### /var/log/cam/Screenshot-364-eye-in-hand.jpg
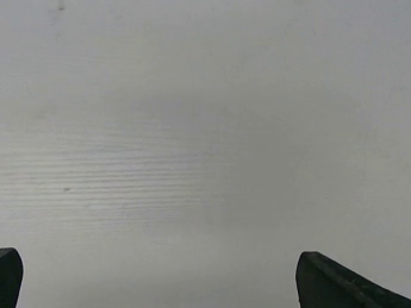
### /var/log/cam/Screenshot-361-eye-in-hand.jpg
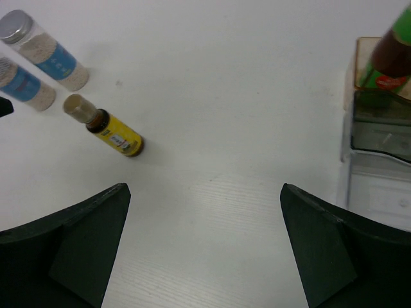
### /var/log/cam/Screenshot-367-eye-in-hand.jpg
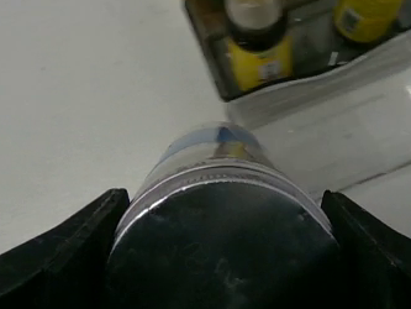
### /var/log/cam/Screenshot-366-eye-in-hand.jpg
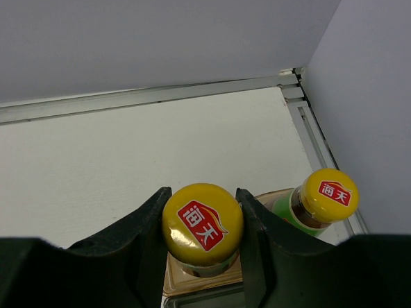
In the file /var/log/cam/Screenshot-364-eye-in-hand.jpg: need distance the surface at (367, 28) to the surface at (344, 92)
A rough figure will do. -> 61 millimetres
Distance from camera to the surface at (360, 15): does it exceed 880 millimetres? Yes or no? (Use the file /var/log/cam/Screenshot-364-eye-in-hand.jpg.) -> no
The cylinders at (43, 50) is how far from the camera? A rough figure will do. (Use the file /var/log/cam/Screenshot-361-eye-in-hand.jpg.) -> 417 millimetres
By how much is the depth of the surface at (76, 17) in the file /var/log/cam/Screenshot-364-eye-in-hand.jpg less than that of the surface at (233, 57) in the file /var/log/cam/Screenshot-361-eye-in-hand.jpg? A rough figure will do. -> 72 millimetres
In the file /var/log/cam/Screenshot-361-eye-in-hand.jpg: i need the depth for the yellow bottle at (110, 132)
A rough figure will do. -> 349 millimetres
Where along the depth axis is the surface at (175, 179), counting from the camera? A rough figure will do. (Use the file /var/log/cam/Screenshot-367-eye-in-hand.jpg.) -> 111 millimetres
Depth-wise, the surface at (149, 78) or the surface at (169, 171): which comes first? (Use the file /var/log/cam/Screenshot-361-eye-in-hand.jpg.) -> the surface at (169, 171)
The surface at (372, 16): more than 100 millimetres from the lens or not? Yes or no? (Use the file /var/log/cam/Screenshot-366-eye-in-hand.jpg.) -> yes
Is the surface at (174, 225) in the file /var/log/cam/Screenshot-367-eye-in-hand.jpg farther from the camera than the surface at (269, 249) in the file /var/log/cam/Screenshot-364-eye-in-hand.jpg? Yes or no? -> no
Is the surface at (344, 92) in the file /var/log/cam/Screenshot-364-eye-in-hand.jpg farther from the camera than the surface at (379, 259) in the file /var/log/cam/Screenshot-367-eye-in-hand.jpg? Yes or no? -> yes
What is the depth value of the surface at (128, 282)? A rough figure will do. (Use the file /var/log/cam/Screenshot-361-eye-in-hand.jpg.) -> 365 millimetres
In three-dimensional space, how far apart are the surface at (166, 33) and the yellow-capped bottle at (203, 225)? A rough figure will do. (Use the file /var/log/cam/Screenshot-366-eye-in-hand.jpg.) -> 326 millimetres
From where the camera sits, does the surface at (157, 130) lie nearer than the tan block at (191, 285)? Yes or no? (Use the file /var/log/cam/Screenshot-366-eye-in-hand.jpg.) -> no
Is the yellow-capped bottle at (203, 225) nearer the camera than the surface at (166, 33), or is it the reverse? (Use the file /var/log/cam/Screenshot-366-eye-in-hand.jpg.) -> the yellow-capped bottle at (203, 225)
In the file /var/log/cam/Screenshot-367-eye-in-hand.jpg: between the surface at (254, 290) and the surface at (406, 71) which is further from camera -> the surface at (406, 71)
